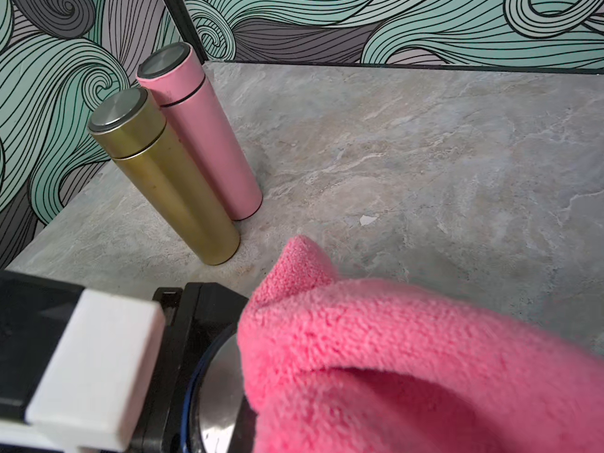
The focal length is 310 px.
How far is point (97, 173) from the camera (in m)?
0.725
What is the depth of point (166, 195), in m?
0.328
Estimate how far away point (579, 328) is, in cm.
27.5
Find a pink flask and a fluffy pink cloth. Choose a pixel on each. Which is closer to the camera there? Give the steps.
Pink flask: pixel (169, 73), depth ~ 30.0 cm
Fluffy pink cloth: pixel (506, 407), depth ~ 5.7 cm
Comparison: 5.7 < 30.0
Closer to the camera: fluffy pink cloth
